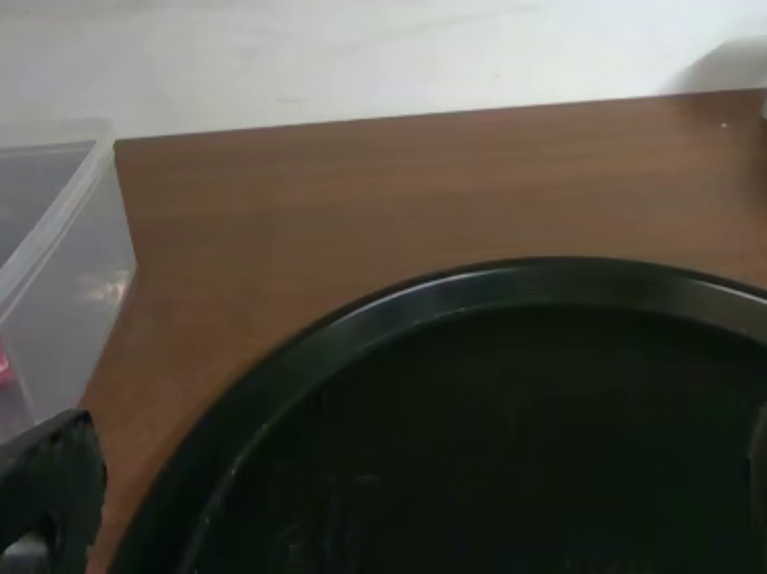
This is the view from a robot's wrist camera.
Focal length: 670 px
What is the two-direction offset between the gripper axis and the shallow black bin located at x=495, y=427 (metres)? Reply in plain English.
Shift 0.029m to the right and 0.150m down.
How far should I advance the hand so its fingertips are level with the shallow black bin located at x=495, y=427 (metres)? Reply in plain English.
0.156m along the approach axis.
